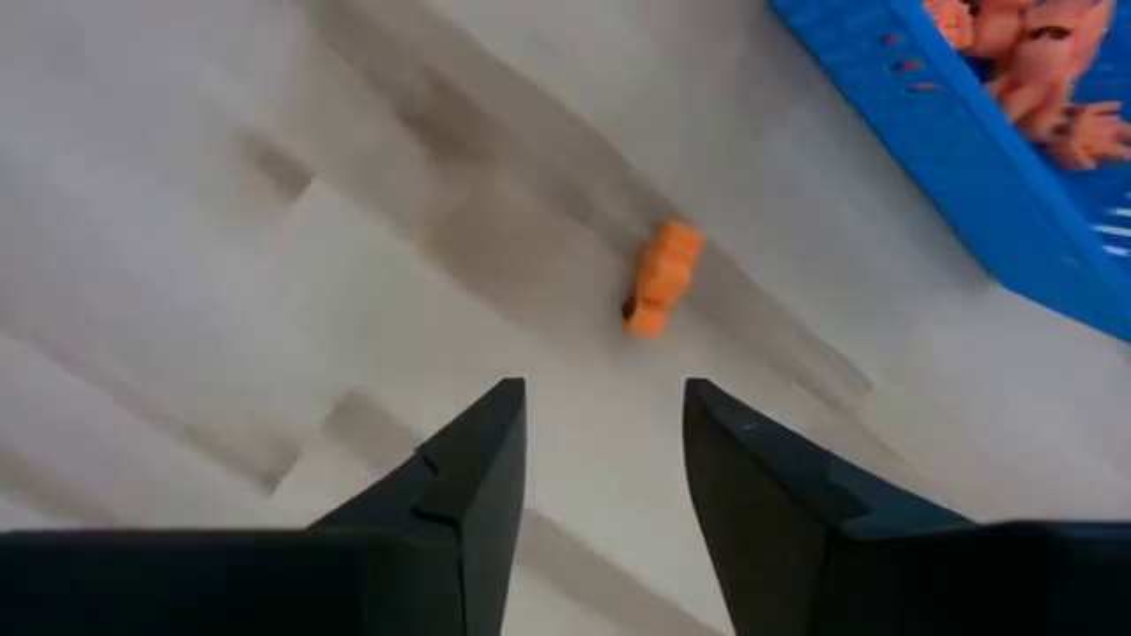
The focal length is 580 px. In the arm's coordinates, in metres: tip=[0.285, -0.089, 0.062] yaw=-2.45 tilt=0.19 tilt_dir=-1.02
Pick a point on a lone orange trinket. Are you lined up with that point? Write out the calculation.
Lone orange trinket: pixel (658, 280)
Going straight down, the gripper lands at: (591, 336)
Offset right in the image ~ 0.017 m
Offset up in the image ~ 0.019 m
Image right, in the arm's axes = (cos(yaw), sin(yaw)) = (cos(-2.45), sin(-2.45)) = (-0.770, -0.638)
Image up, in the arm's axes = (-sin(yaw), cos(yaw)) = (0.638, -0.770)
Move = offset right * image right + offset up * image up = 0.017 * (-0.770, -0.638) + 0.019 * (0.638, -0.770) = (-0.001, -0.025) m
Goal = tip + move = (0.285, -0.089) + (-0.001, -0.025) = (0.284, -0.114) m
Distance to move = sqrt((-0.001)**2 + (-0.025)**2) = 0.025 m
Lined up (within 0.02 m)? 0.025 >= 0.02, so no
